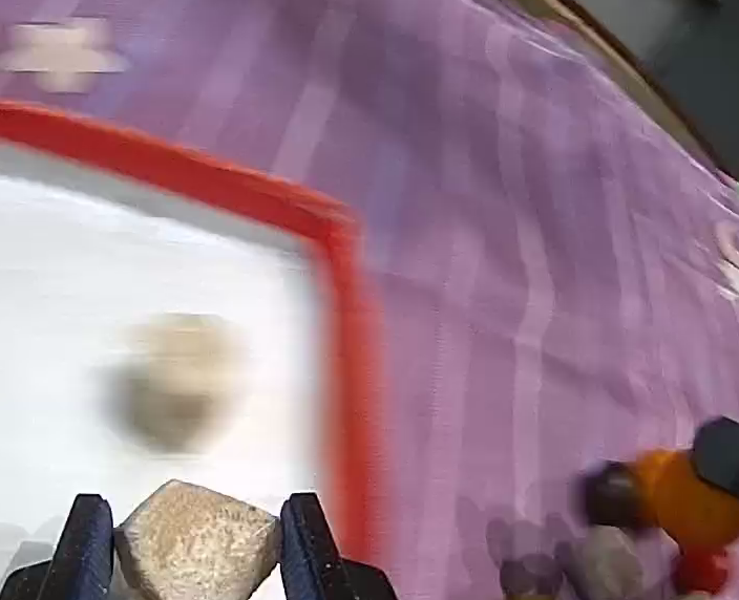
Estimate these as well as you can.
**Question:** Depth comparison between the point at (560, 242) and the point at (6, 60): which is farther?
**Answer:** The point at (560, 242) is deeper.

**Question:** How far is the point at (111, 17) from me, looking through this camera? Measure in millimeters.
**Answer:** Looks like 262 mm.

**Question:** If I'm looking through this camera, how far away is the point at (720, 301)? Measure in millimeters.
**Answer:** 466 mm from the camera.

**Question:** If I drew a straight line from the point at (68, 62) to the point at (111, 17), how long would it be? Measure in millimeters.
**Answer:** Straight line: 37 mm.

